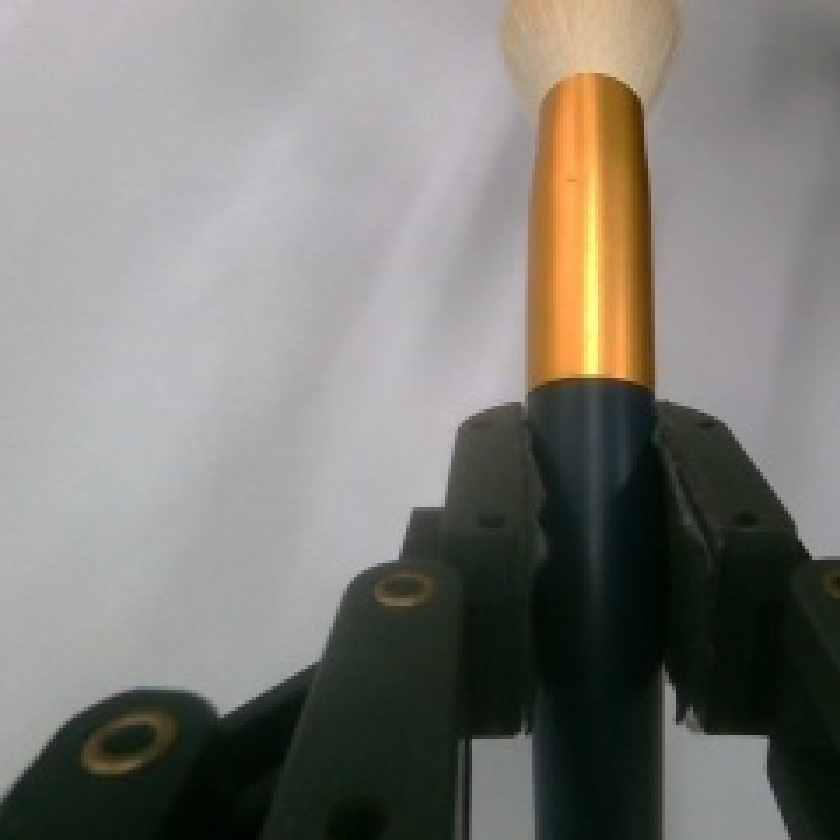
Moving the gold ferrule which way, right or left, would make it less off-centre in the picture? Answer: Left
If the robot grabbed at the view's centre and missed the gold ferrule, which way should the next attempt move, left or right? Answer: Right
